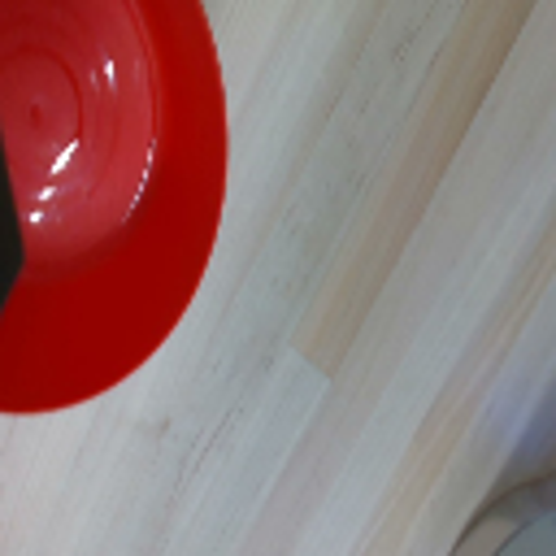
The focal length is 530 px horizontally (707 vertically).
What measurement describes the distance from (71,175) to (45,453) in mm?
84

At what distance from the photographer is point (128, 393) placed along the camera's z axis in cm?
22.2

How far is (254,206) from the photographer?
218 mm

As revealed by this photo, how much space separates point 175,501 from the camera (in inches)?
9.65

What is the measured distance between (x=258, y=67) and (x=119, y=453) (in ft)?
0.432

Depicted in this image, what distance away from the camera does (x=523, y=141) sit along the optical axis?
0.259 metres

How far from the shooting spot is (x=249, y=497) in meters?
0.261

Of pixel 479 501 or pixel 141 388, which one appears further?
pixel 479 501

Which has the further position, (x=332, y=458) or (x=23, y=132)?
(x=332, y=458)

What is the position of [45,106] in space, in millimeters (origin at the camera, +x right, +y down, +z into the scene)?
(-82, -45, 190)

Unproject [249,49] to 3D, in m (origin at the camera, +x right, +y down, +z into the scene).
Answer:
(-0.011, -0.063, 0.198)

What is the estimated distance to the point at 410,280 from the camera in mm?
260

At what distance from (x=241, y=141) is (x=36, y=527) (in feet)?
0.476

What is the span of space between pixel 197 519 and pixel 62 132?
5.61 inches

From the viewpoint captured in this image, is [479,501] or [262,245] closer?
[262,245]

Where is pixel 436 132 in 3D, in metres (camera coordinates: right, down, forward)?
(0.070, -0.048, 0.239)

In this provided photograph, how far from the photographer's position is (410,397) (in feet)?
0.932

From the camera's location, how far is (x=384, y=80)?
0.222 metres

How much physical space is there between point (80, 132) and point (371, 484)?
19.9 cm

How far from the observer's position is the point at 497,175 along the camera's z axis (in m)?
0.260
